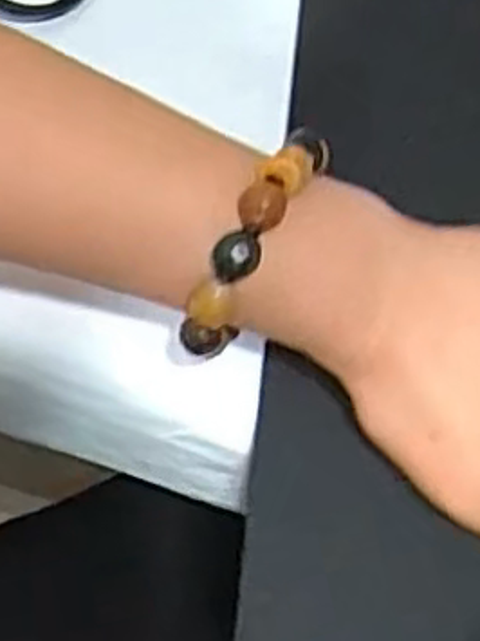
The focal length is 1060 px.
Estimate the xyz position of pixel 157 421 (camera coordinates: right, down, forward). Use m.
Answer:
(-0.029, 0.035, 0.377)

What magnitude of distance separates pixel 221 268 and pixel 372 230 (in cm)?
5.5

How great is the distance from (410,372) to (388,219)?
4.8 cm

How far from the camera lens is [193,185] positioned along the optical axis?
1.017ft

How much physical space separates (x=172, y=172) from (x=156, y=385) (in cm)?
9.3

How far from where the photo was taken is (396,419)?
1.061ft

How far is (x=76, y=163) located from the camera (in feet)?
0.972

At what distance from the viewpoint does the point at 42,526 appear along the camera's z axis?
1.863 feet

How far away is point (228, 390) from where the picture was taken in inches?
14.70

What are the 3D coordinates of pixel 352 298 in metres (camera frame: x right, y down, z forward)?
(0.033, -0.007, 0.315)

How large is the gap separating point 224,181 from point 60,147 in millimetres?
51

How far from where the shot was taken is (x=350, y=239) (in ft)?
1.041

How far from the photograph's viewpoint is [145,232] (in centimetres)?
31.0

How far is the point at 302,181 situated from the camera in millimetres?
309

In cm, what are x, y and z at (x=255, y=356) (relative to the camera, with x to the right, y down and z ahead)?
(0.5, 1.2, 37.5)

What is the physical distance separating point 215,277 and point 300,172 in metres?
0.041

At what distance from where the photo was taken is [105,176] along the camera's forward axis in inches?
11.82
